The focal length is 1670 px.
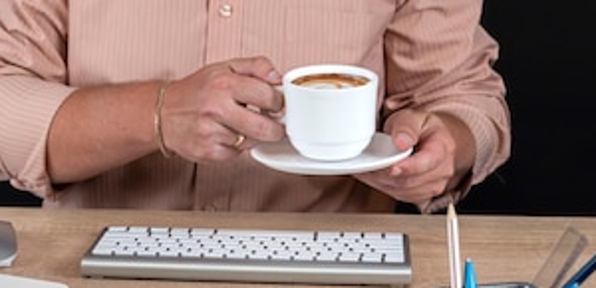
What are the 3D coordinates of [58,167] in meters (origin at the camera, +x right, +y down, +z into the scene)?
(-0.31, 0.03, 2.15)

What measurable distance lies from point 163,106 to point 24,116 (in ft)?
0.72

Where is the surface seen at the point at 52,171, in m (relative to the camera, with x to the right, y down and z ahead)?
(-0.32, 0.04, 2.17)

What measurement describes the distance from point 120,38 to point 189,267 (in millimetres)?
561

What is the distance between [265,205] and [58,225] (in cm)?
39

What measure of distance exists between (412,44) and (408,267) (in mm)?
639

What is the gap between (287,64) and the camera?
7.55ft

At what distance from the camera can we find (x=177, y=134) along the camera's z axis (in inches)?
78.4

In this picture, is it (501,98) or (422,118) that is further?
(501,98)

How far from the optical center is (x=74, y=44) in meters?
2.29

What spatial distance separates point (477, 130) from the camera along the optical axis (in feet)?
7.39

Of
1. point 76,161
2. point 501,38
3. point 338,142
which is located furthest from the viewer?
point 501,38

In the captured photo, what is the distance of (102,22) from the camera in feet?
7.48

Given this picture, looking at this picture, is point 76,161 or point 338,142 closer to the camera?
point 338,142

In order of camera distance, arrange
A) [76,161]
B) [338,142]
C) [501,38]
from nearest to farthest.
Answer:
[338,142] < [76,161] < [501,38]

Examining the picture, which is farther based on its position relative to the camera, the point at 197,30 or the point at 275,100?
the point at 197,30

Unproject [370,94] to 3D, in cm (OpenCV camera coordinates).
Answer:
(8, -5, 179)

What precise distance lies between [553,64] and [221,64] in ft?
4.19

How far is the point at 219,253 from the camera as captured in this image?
6.01 feet

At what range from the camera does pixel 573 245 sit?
1.47 metres

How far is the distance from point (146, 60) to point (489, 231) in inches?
21.9

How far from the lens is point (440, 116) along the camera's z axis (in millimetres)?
2237

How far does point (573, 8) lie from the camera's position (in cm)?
307
